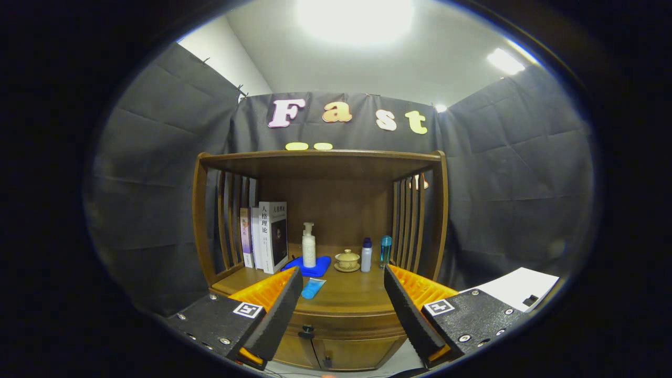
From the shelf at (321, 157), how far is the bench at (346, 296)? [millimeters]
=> Approximately 378mm.
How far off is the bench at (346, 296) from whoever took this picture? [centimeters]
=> Approximately 36.0cm.
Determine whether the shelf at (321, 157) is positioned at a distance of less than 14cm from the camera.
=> No.
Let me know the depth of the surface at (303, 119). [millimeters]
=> Approximately 1159mm.
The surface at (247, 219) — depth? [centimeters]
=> Approximately 48.4cm.
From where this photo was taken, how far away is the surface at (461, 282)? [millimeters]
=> Approximately 794mm.
